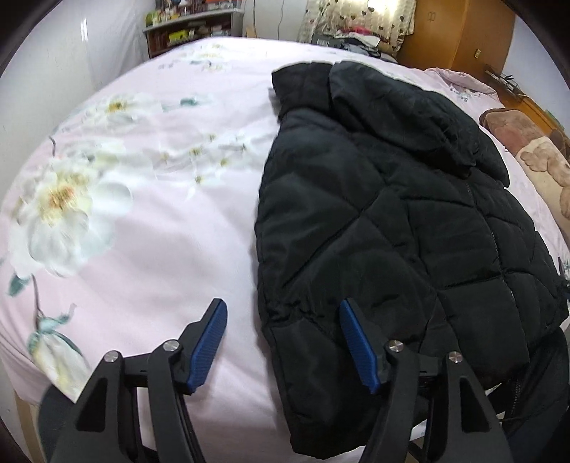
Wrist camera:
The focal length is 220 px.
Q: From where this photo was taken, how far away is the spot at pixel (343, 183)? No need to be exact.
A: About 6in
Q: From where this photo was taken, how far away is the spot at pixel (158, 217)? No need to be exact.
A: About 6in
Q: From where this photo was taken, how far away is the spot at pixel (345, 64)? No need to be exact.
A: About 9in
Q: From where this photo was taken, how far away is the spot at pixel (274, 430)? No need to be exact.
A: About 4in
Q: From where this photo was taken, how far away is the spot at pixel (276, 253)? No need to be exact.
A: About 5in
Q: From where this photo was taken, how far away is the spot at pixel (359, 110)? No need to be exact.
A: About 8in
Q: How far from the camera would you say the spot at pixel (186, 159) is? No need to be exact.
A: About 8in
